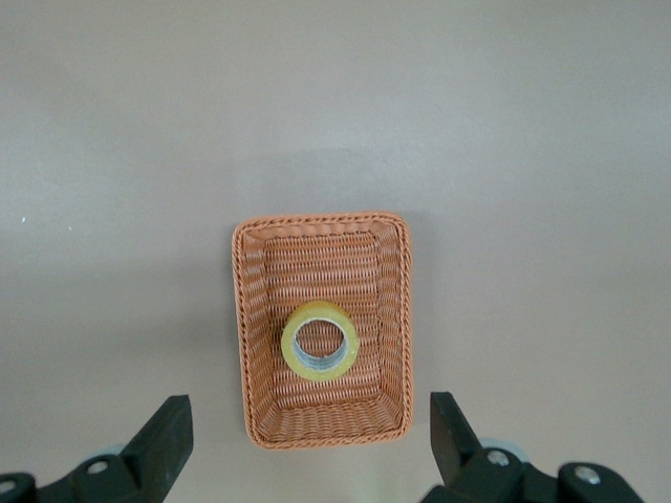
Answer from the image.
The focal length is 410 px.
The scene depth at the tape located at (327, 367) is 60 cm.
